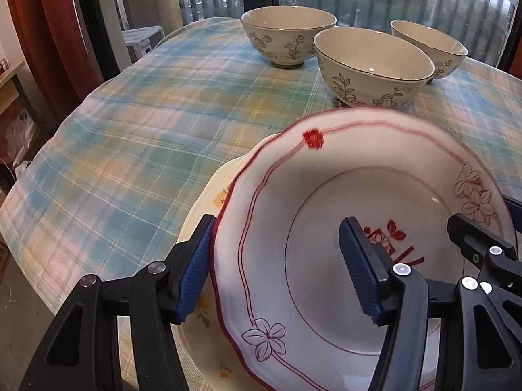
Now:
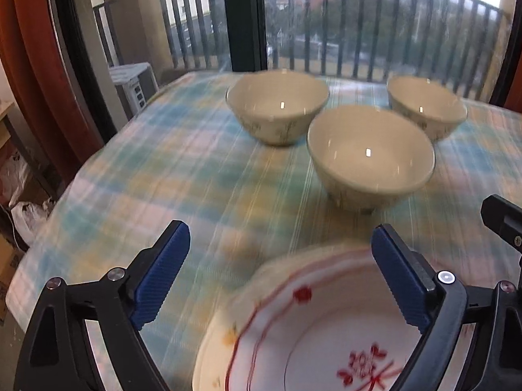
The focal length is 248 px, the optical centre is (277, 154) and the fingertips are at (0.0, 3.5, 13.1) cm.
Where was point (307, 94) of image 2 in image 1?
[316, 19]
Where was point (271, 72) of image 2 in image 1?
[283, 6]
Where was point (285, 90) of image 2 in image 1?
[296, 16]
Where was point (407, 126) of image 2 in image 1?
[409, 45]
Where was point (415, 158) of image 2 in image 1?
[415, 65]
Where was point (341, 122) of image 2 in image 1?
[347, 37]
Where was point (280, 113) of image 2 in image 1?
[290, 28]
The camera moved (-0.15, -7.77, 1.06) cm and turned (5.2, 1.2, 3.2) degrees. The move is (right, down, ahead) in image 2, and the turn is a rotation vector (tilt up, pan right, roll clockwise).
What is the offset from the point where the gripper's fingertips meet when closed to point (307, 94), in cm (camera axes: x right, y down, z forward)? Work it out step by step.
Same point in image 1: (316, 19)
Lens distortion: too large to triangulate
Estimated depth ≈ 32.2 cm
Right of the camera ≈ 4.0 cm
Down from the camera ≈ -7.9 cm
Offset = (right, down, depth) − fingertips = (4.0, -7.9, 32.2) − (0.0, 3.5, 13.1) = (4.0, -11.4, 19.1) cm
Between the fingers? no
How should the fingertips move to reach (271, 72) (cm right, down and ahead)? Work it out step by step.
Same point in image 1: (283, 6)
Lens distortion: too large to triangulate
Estimated depth ≈ 33.9 cm
Right of the camera ≈ -0.8 cm
Down from the camera ≈ -11.6 cm
Offset = (right, down, depth) − fingertips = (-0.8, -11.6, 33.9) − (0.0, 3.5, 13.1) = (-0.8, -15.1, 20.8) cm
Between the fingers? no
